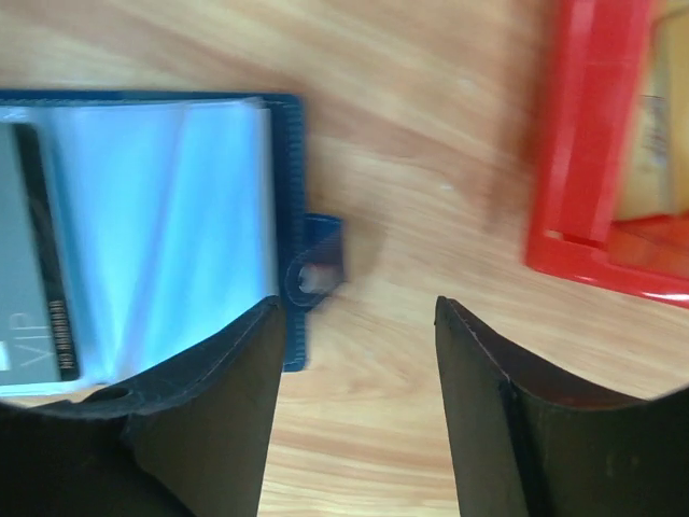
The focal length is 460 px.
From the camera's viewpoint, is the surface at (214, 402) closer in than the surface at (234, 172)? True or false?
True
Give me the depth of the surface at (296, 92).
The depth is 6.5 inches.
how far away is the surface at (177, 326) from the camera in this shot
The surface at (177, 326) sits about 6.6 inches away.
